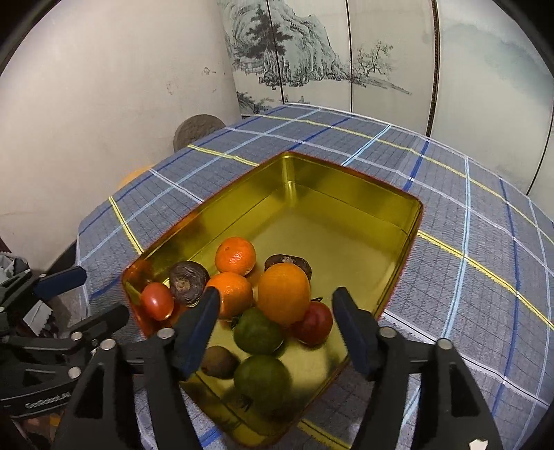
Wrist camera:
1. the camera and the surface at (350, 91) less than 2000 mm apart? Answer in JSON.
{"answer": true}
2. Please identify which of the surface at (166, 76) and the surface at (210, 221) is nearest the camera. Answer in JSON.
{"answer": "surface at (210, 221)"}
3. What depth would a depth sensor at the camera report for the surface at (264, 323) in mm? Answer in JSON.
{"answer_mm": 129}
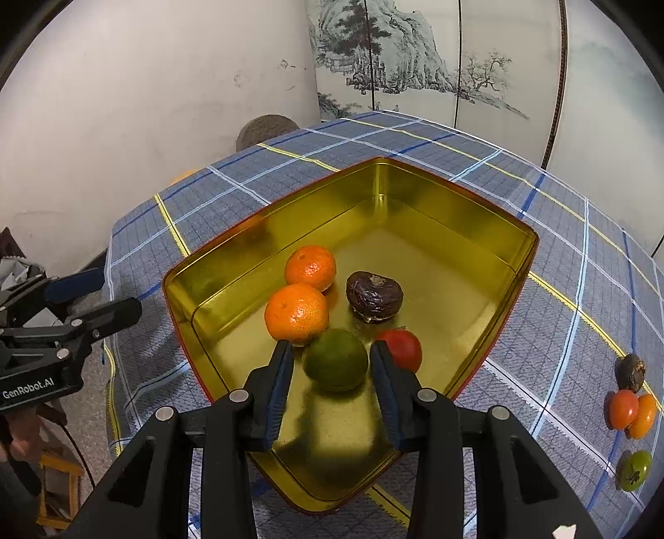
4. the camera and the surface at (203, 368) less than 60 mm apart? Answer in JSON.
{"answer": false}
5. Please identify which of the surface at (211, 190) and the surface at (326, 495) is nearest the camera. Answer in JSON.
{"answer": "surface at (326, 495)"}
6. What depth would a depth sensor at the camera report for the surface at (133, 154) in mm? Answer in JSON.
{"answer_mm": 976}
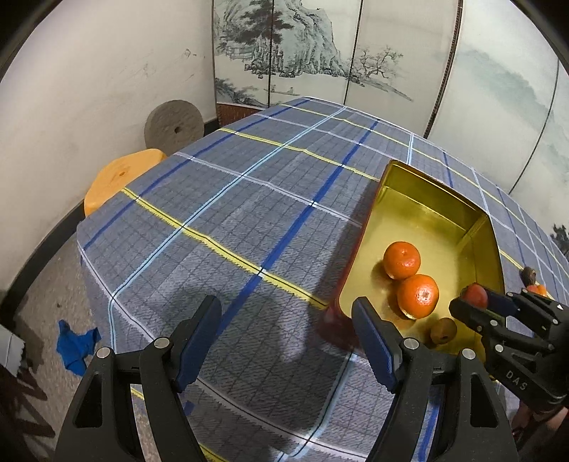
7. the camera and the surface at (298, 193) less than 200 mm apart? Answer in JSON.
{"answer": false}
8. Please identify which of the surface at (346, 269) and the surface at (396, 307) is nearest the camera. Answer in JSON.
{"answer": "surface at (346, 269)"}
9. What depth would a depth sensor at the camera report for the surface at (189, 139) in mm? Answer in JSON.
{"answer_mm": 1343}
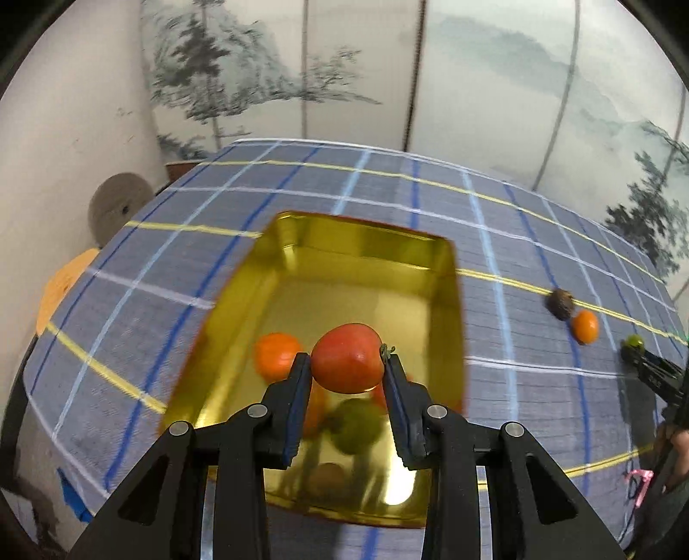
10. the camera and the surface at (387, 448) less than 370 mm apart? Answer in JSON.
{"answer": true}
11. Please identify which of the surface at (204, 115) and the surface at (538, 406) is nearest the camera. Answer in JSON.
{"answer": "surface at (538, 406)"}
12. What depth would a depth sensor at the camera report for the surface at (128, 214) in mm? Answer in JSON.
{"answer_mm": 1074}
